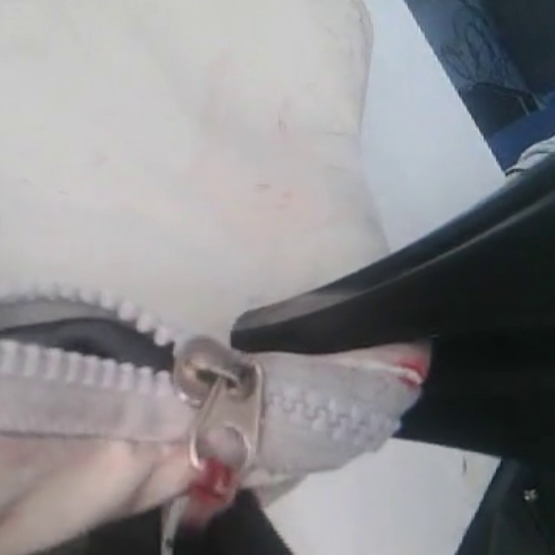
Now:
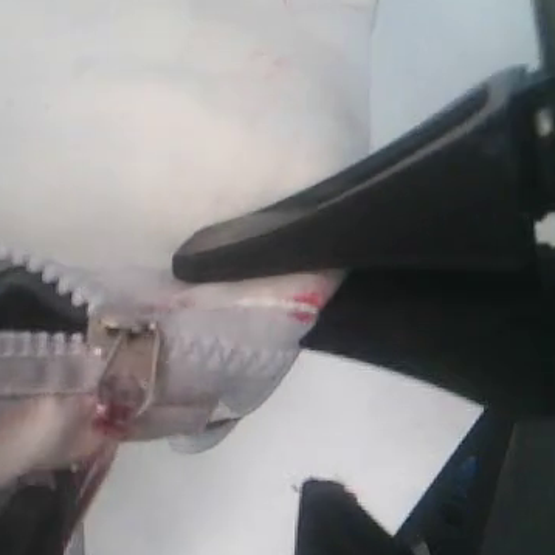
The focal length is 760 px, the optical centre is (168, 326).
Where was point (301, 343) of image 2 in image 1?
[402, 418]
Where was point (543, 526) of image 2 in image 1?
out of view
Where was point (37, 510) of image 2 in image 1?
on the gripper
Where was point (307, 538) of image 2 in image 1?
on the gripper
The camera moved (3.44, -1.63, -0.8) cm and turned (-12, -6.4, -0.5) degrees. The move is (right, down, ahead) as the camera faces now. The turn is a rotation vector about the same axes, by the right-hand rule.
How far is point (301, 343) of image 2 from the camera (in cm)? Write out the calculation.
Match in image 1: (402, 418)
Lens distortion: small
Without the rotation = (402, 418) rotated by (12, 6.4, 0.5) degrees = (498, 261)
Shift in x = 498 - 301 = 197 px
Pixels from centre = 498 - 168 = 330 px
Depth = (focal length × move right - pixels from centre × move ahead) / shift = (760 × 3.44 - 330 × (-0.8)) / 197 = (2614.4 - (-264)) / 197 = 2878.4 / 197 = 14.6 cm
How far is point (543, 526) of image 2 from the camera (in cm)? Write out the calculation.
Match in image 1: out of view, so can't triangulate
Depth ≈ 49.9 cm
